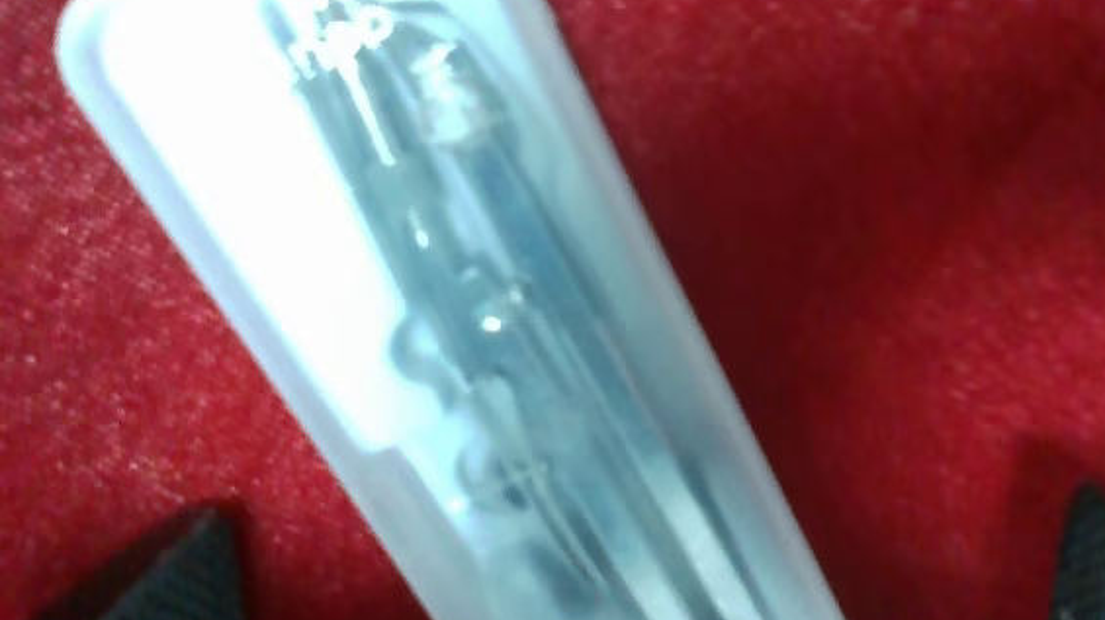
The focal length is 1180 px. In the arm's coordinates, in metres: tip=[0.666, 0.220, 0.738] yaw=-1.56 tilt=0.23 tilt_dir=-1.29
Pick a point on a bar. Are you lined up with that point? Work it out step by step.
Bar: pixel (448, 327)
Where the gripper would land: (668, 563)
Gap right in the image ≈ -0.022 m
Gap up in the image ≈ 0.029 m
Image right, in the arm's axes = (cos(yaw), sin(yaw)) = (cos(-1.56), sin(-1.56)) = (0.011, -1.000)
Image up, in the arm's axes = (-sin(yaw), cos(yaw)) = (1.000, 0.011)
Move = gap right × image right + gap up × image up = -0.022 × (0.011, -1.000) + 0.029 × (1.000, 0.011) = (0.029, 0.022) m
Goal = tip + move = (0.666, 0.220) + (0.029, 0.022) = (0.695, 0.242) m
Distance to move = √(0.029² + 0.022²) = 0.036 m
Lined up (within 0.02 m)? 0.036 ≥ 0.02, so no
